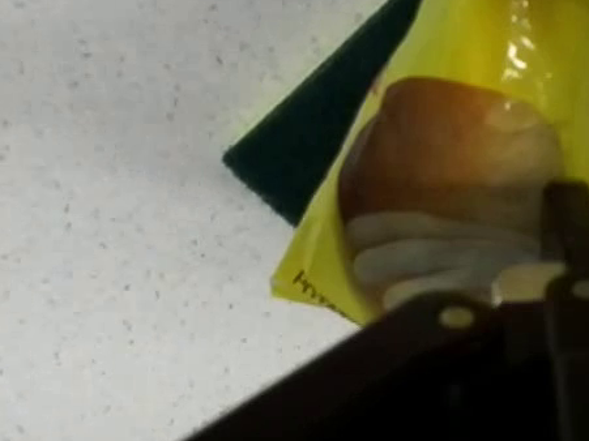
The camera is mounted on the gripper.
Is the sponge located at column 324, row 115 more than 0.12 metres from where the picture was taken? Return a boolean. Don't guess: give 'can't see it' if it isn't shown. True
